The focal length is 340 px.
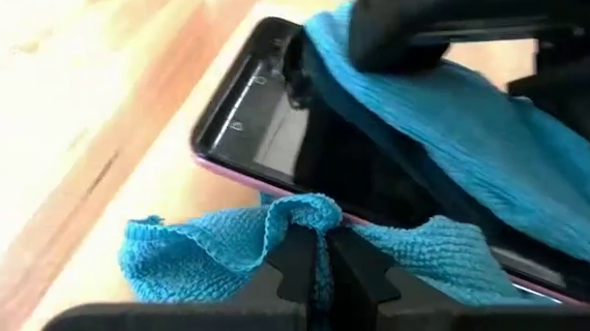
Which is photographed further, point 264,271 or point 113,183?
point 113,183

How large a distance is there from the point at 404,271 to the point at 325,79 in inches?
3.29

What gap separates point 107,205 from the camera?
125 millimetres

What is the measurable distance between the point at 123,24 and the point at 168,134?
3.58 inches

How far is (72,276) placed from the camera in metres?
0.109

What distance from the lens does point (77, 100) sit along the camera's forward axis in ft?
0.507

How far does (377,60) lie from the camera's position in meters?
0.109

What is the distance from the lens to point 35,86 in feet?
0.517

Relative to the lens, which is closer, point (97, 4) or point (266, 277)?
point (266, 277)

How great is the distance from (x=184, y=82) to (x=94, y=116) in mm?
44

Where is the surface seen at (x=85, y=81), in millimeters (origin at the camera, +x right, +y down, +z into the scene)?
(-103, -41, 162)

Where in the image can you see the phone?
(305,141)

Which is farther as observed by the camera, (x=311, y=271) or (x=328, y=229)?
(x=328, y=229)

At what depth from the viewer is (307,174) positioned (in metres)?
0.119

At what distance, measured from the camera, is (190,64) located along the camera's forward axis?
0.176 metres

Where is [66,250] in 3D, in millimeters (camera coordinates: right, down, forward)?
(-80, 30, 114)

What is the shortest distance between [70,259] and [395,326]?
0.367 feet

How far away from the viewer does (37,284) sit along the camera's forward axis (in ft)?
0.350
